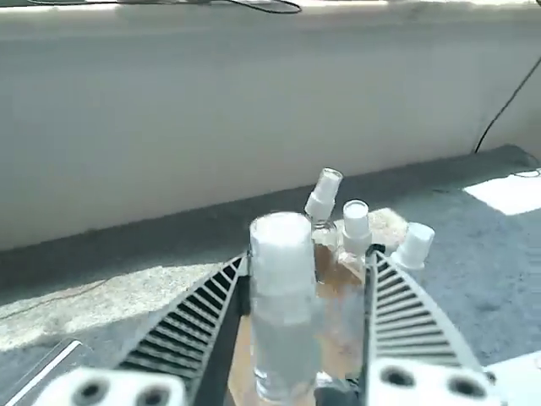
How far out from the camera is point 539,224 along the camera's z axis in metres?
0.509

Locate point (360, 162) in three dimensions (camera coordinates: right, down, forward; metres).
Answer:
(0.147, -0.066, 0.626)

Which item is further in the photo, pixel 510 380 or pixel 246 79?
pixel 246 79

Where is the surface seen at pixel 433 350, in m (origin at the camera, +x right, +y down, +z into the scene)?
(0.035, 0.032, 0.084)

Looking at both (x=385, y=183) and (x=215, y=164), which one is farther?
(x=385, y=183)

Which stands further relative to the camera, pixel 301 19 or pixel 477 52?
pixel 477 52

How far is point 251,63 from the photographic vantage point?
0.473 meters

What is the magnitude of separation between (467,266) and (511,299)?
0.057 meters

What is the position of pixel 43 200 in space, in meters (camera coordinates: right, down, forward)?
(-0.277, -0.003, 0.467)

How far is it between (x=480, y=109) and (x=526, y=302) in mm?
390

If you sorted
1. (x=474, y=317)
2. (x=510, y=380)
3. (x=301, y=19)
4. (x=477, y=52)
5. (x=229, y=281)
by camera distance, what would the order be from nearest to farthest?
1. (x=229, y=281)
2. (x=510, y=380)
3. (x=474, y=317)
4. (x=301, y=19)
5. (x=477, y=52)

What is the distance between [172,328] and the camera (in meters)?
0.094

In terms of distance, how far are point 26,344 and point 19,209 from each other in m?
0.177

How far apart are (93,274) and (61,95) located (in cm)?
20.4

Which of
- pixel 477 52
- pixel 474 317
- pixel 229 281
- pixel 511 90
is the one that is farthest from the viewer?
pixel 511 90

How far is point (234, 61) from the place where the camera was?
0.464m

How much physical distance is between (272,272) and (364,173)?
0.553 m

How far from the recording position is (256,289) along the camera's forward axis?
123 millimetres

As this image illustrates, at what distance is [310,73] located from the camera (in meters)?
0.511

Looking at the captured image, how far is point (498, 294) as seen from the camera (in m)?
0.405

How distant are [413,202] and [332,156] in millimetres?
139

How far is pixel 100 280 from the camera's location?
0.439 meters

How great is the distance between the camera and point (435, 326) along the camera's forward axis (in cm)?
9.0
